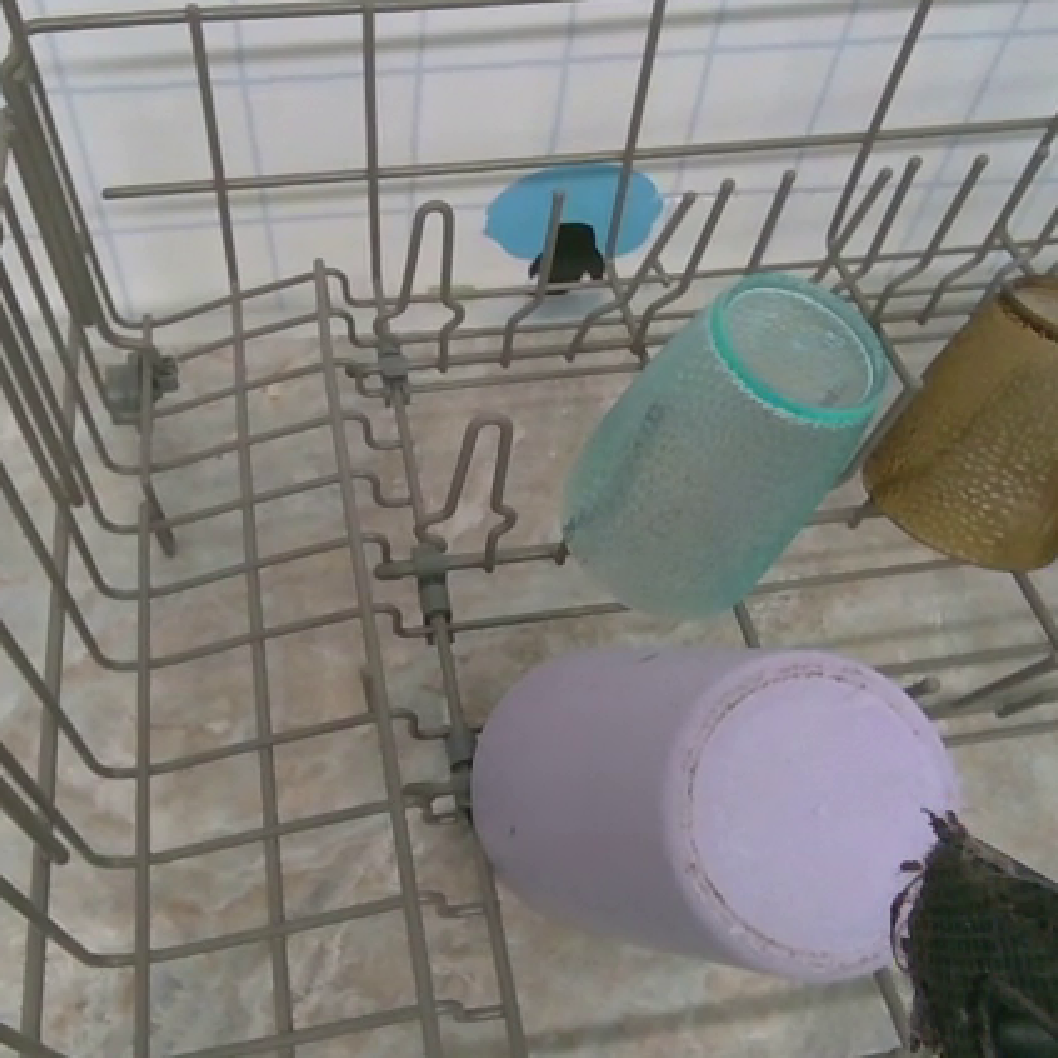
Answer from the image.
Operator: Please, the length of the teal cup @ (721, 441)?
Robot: 11.5 centimeters
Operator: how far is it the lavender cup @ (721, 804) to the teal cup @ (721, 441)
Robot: 12.6 centimeters
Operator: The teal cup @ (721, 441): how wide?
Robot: 6.6 centimeters
